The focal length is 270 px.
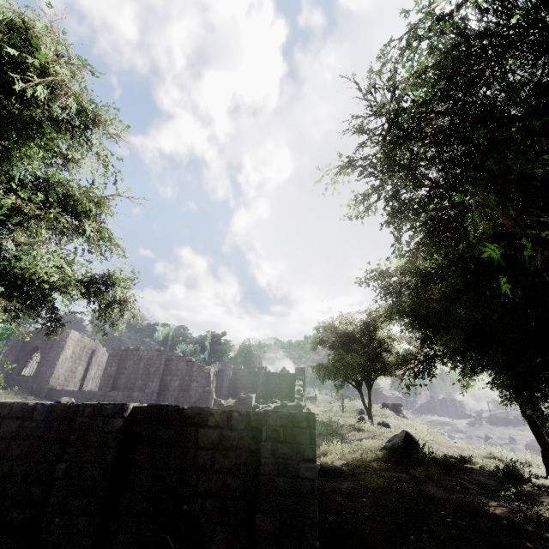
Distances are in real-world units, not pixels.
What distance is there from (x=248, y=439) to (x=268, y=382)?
98.3ft

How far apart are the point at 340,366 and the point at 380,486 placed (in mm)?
14716

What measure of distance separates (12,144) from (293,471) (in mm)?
8545

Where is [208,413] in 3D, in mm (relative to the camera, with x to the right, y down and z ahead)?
(-1773, 3694, 7320)

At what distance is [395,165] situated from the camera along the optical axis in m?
4.25

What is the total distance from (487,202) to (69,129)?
6.73 m

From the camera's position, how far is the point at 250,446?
6879 millimetres

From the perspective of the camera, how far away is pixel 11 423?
7707 millimetres

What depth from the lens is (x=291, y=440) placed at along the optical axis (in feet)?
21.5

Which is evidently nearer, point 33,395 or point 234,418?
point 234,418

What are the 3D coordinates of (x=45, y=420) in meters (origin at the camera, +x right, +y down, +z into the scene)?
(-6.40, 4.08, 7.66)

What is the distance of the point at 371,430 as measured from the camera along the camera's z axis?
18.2 metres

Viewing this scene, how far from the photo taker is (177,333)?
69688mm

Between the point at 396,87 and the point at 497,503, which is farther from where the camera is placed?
the point at 497,503

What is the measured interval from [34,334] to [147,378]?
45.8 feet

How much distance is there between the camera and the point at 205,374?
27.4m

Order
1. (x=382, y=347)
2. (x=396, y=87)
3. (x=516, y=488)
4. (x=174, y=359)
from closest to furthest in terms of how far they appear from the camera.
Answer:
(x=396, y=87), (x=516, y=488), (x=382, y=347), (x=174, y=359)

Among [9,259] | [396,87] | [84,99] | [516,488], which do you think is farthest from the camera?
[516,488]

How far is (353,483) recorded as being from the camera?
992 centimetres

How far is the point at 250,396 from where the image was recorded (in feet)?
84.2

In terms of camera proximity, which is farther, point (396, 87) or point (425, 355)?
point (425, 355)

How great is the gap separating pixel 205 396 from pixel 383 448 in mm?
18088

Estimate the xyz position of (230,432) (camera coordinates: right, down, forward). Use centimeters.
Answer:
(-114, 407, 707)
